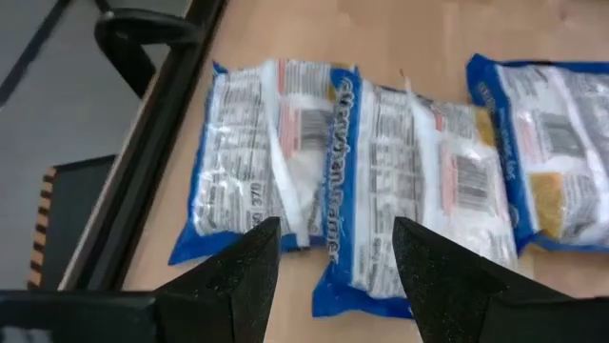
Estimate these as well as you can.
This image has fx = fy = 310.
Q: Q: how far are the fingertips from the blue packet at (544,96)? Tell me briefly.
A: The separation between the fingertips and the blue packet at (544,96) measures 17.4 centimeters.
